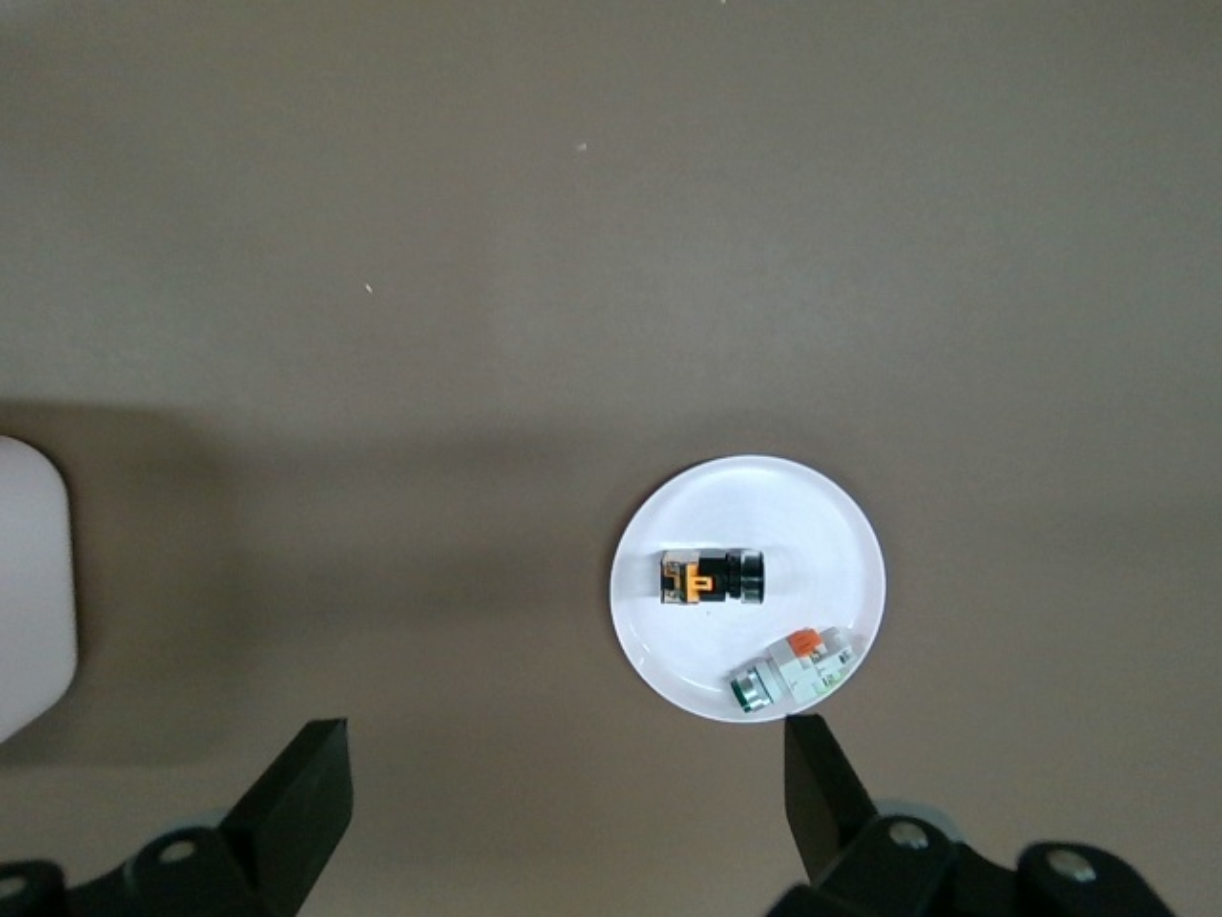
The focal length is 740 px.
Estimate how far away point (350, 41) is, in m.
0.469
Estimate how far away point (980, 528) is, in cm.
50.3
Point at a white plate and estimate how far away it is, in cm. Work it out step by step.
Pixel: (778, 507)
Endpoints: (611, 589), (884, 589)
Span in the image = 884 − 611 = 273 px
Real span ≈ 18.3 cm
Distance = focal length × real span / span in the image = 740 × 18.3 / 273 = 49.6 cm
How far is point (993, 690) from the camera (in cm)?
51.7
